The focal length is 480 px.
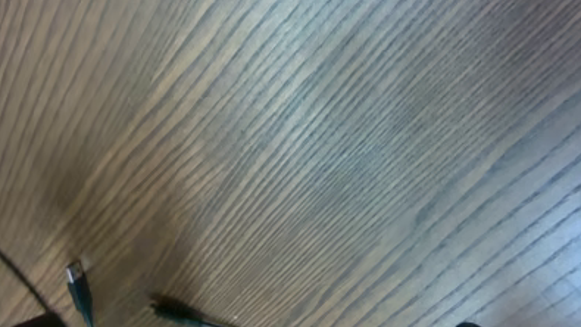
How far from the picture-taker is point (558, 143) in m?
0.250

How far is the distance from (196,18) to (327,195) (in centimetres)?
12.6

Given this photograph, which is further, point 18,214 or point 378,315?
point 18,214

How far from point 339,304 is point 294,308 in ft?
0.097

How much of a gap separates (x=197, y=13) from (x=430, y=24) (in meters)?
0.122

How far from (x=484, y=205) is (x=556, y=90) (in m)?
0.065

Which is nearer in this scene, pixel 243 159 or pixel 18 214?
pixel 243 159

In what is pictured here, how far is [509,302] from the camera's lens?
0.924 feet

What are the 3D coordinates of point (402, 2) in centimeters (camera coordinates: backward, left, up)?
(-24.4, -5.3, 7.8)

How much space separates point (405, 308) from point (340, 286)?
1.55 inches

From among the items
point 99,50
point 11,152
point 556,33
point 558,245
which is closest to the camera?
point 556,33

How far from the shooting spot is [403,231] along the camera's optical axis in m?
0.282

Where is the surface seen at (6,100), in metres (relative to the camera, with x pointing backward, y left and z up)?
(-0.315, 0.203, 0.045)

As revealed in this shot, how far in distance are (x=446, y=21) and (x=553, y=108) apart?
0.065 m

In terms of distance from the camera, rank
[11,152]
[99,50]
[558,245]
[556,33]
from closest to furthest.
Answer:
[556,33], [558,245], [99,50], [11,152]

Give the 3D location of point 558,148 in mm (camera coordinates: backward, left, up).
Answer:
(-251, -127, 7)

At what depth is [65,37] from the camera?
0.949ft

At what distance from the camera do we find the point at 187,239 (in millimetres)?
317

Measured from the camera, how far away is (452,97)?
0.831ft

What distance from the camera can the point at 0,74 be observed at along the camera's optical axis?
30.9 centimetres

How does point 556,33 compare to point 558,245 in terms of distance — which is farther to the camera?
point 558,245

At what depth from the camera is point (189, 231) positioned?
0.314 metres

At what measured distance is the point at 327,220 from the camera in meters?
0.290
